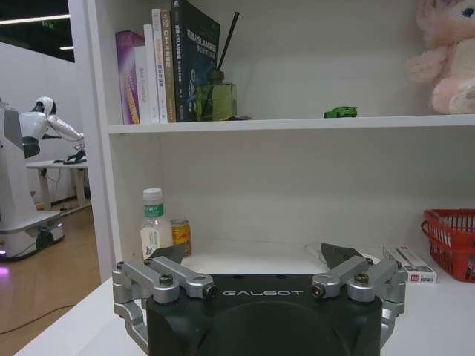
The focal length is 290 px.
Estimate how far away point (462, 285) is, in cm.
59.6
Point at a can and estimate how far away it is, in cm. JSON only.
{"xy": [179, 236], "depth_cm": 74.4}
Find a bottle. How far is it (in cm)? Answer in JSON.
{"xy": [151, 226], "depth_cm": 62.4}
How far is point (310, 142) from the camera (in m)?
0.78
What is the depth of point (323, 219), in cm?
81.3
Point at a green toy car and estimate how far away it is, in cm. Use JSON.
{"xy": [340, 112], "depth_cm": 58.5}
